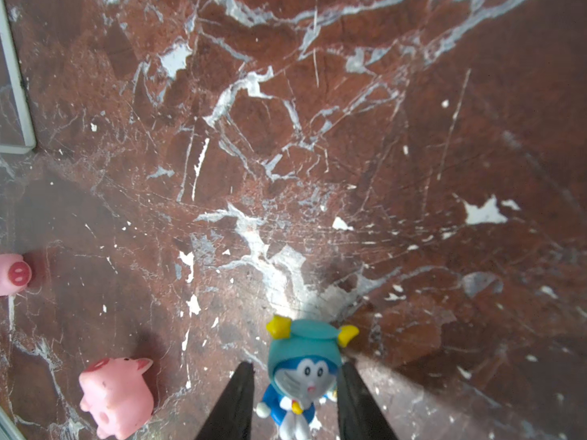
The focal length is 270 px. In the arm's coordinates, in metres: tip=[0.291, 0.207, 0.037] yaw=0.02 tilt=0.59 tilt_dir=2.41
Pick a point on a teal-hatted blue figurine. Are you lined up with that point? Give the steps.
Teal-hatted blue figurine: pixel (304, 377)
Going straight down, the gripper lands at: (290, 372)
Gap right in the image ≈ 0.005 m
Gap up in the image ≈ -0.001 m
Image right, in the arm's axes = (cos(yaw), sin(yaw)) = (cos(0.02), sin(0.02)) = (1.000, 0.020)
Image up, in the arm's axes = (-sin(yaw), cos(yaw)) = (-0.020, 1.000)
Move = gap right * image right + gap up * image up = 0.005 * (1.000, 0.020) + (-0.001) * (-0.020, 1.000) = (0.005, -0.001) m
New position = tip + move = (0.291, 0.207) + (0.005, -0.001) = (0.296, 0.206) m
Length of the move = sqrt(0.005^2 + (-0.001)^2) = 0.005 m
Lined up (within 0.02 m)? 0.005 < 0.02, so yes
